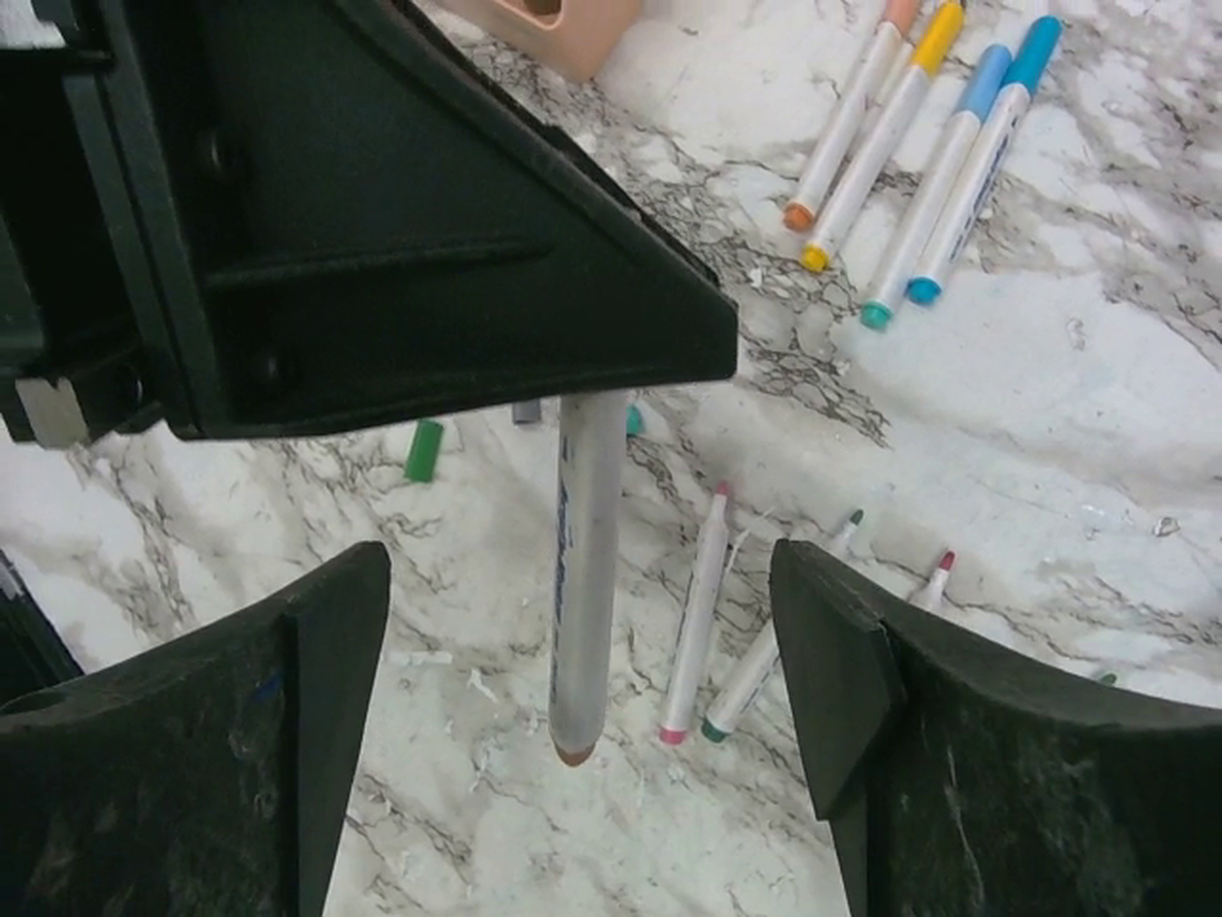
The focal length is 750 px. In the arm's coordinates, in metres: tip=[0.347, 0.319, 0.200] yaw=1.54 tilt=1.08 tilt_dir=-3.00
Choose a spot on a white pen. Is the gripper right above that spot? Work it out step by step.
White pen: at (715, 533)
Going straight down, the gripper lands at: (598, 556)
Error right in the image ≈ -0.001 m
Error up in the image ≈ 0.016 m
Image right, in the arm's axes = (cos(yaw), sin(yaw)) = (cos(1.54), sin(1.54)) = (0.031, 1.000)
Image up, in the arm's axes = (-sin(yaw), cos(yaw)) = (-1.000, 0.031)
Move = error right * image right + error up * image up = -0.001 * (0.031, 1.000) + 0.016 * (-1.000, 0.031) = (-0.016, -0.001) m
New position = tip + move = (0.347, 0.319) + (-0.016, -0.001) = (0.331, 0.318) m
Distance to move = sqrt((-0.016)^2 + (-0.001)^2) = 0.016 m
Lined up (within 0.02 m)? 0.016 < 0.02, so yes
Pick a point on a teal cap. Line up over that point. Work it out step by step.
Teal cap: at (1041, 39)
Going straight down, the gripper lands at: (598, 556)
Error right in the image ≈ 0.139 m
Error up in the image ≈ 0.207 m
Image right, in the arm's axes = (cos(yaw), sin(yaw)) = (cos(1.54), sin(1.54)) = (0.031, 1.000)
Image up, in the arm's axes = (-sin(yaw), cos(yaw)) = (-1.000, 0.031)
Move = error right * image right + error up * image up = 0.139 * (0.031, 1.000) + 0.207 * (-1.000, 0.031) = (-0.203, 0.145) m
New position = tip + move = (0.347, 0.319) + (-0.203, 0.145) = (0.144, 0.464) m
Distance to move = sqrt((-0.203)^2 + 0.145^2) = 0.249 m
Lined up to begin with (within 0.02 m)? 0.249 >= 0.02, so no
